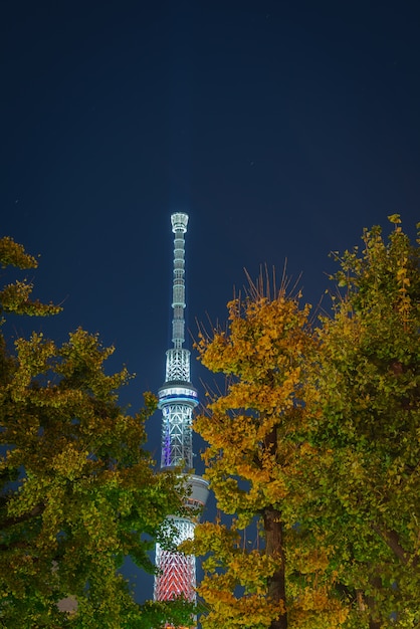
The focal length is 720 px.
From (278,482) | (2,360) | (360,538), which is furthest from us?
(2,360)

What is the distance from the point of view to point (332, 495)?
12.0m

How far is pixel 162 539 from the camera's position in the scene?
1914 centimetres

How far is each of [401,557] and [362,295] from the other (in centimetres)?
471

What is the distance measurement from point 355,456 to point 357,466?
0.25 metres

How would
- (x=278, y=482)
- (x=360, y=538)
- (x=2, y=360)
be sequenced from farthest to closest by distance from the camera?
1. (x=2, y=360)
2. (x=278, y=482)
3. (x=360, y=538)

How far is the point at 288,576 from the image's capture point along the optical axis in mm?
16969

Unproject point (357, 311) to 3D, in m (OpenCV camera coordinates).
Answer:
(2.70, -0.05, 13.26)

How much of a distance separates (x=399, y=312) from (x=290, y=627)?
6.77 metres

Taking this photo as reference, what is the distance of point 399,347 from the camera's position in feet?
40.2

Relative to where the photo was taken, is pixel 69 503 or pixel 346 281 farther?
pixel 69 503

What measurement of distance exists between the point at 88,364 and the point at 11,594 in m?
5.69

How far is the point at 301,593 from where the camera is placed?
15570mm

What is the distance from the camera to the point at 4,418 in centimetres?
1662

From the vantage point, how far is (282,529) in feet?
55.5

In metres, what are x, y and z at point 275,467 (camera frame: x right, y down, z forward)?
(1.35, 3.14, 14.83)

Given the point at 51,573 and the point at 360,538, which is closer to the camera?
the point at 360,538

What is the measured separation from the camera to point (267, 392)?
16219 millimetres

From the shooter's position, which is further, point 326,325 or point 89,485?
point 89,485

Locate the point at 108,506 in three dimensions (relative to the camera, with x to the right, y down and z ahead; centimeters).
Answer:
(-238, 449, 1684)

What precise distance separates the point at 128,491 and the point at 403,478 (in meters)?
7.74

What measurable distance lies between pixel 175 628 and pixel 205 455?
17.9 feet

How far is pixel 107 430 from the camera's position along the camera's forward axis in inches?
699
